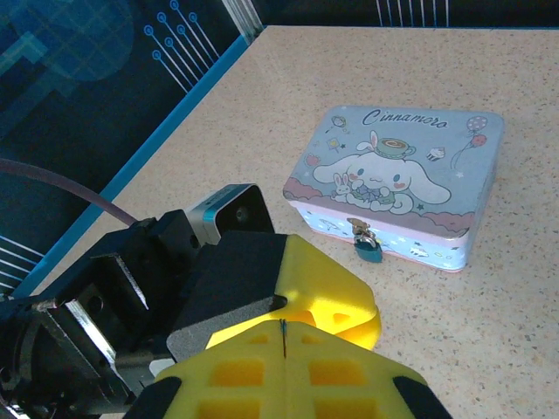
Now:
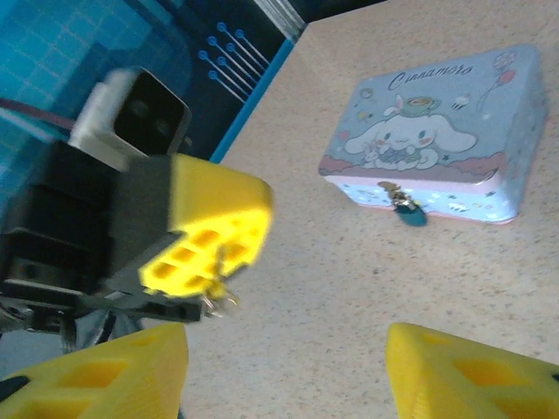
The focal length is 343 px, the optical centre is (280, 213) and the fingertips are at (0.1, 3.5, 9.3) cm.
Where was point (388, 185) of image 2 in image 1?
[357, 222]
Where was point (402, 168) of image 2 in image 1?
[375, 208]
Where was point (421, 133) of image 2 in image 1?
[396, 176]
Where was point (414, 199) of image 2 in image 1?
[377, 238]
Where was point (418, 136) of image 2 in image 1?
[393, 179]
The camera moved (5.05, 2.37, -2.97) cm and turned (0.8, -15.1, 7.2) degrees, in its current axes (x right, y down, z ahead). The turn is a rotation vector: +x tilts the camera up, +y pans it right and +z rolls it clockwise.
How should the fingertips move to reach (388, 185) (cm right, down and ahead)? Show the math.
In image 1: (357, 222)
Lens distortion: small
Corrected for the turn = (357, 222) rotated by (-0.8, 15.1, -7.2) degrees = (461, 211)
Disparity in x = 461 - 388 = 73 px
Pixels from centre = 461 - 280 = 181 px
Depth = (focal length * move right - pixels from centre * move ahead) / disparity = (343 * 5.05 - 181 * (-2.97)) / 73 = (1732.15 - (-537.57)) / 73 = 2269.72 / 73 = 31.1 cm
Right of the camera = (x - centre x) * depth / focal length = (388 - 280) * 31.1 / 343 = 9.8 cm
Down from the camera = (y - centre y) * depth / focal length = (185 - 213) * 31.1 / 343 = -2.5 cm
Offset = (right, down, depth) - fingertips = (9.8, -2.5, 31.1) - (0.1, 3.5, 9.3) = (9.7, -6.0, 21.8) cm
Between the fingers? no
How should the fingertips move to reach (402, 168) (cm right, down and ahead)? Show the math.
In image 1: (375, 208)
Lens distortion: small
Corrected for the turn = (375, 208) rotated by (-0.8, 15.1, -7.2) degrees = (481, 193)
Disparity in x = 481 - 402 = 79 px
Pixels from centre = 481 - 280 = 201 px
Depth = (focal length * move right - pixels from centre * move ahead) / disparity = (343 * 5.05 - 201 * (-2.97)) / 79 = (1732.15 - (-596.97)) / 79 = 2329.12 / 79 = 29.5 cm
Right of the camera = (x - centre x) * depth / focal length = (402 - 280) * 29.5 / 343 = 10.5 cm
Down from the camera = (y - centre y) * depth / focal length = (168 - 213) * 29.5 / 343 = -3.9 cm
Offset = (right, down, depth) - fingertips = (10.5, -3.9, 29.5) - (0.1, 3.5, 9.3) = (10.4, -7.4, 20.2) cm
Between the fingers? no
